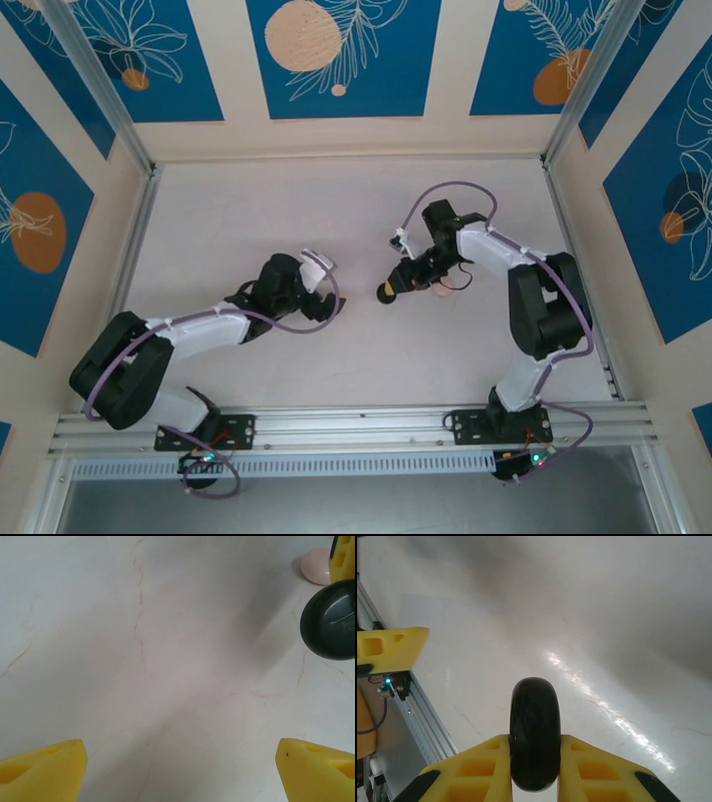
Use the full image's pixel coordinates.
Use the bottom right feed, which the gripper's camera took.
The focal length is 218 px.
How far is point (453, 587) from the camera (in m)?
0.26
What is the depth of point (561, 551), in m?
0.16
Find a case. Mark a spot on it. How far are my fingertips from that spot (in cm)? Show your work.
Where the fingertips would meet: at (536, 746), depth ≈ 9.4 cm
Case: at (534, 713), depth ≈ 8.3 cm
Forward = object depth − fingertip depth = 8.3 − 9.4 = -1.1 cm
Right of the fingertips ≈ -0.1 cm
Down from the fingertips ≈ -1.7 cm
Total distance = √(forward² + right² + down²) = √((-1.1)² + (-0.1)² + (-1.7)²) = 2.0 cm
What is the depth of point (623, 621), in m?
0.14
